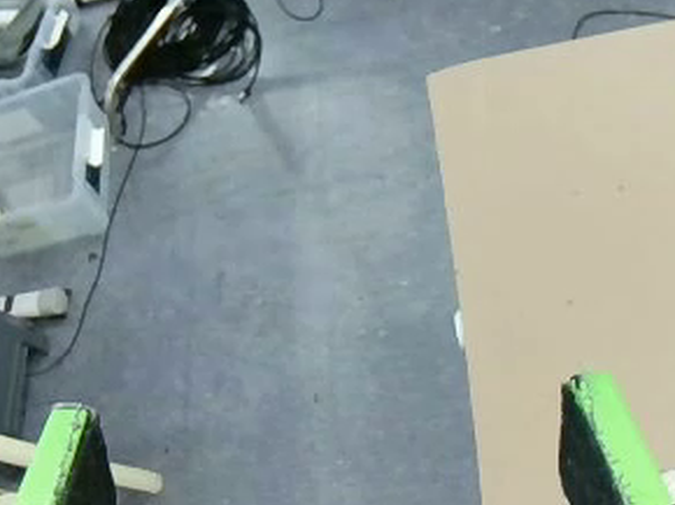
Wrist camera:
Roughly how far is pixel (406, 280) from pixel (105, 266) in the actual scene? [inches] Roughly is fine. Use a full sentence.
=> The distance from pixel (406, 280) to pixel (105, 266) is 26 inches.
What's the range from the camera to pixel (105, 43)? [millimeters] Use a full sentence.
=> The distance between the lens and pixel (105, 43) is 2069 millimeters.
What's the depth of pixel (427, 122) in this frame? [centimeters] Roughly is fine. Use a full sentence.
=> The camera is separated from pixel (427, 122) by 172 centimeters.
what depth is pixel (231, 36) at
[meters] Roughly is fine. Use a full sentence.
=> Pixel (231, 36) has a depth from the camera of 1.97 meters.
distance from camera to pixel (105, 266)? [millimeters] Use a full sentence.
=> Pixel (105, 266) appears at a camera distance of 1780 millimeters.
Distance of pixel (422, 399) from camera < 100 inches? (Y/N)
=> Y
